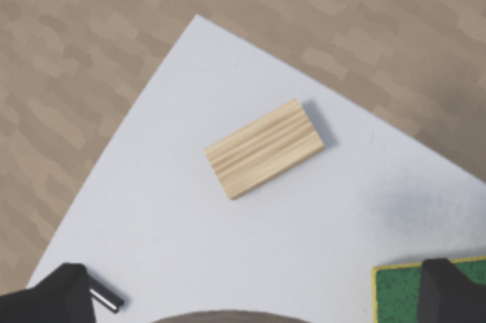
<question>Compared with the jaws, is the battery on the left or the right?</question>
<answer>left</answer>
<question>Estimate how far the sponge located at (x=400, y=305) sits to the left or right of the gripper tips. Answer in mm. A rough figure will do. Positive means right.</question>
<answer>91</answer>
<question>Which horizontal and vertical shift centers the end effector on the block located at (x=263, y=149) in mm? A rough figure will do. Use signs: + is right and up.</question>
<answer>(0, 13)</answer>
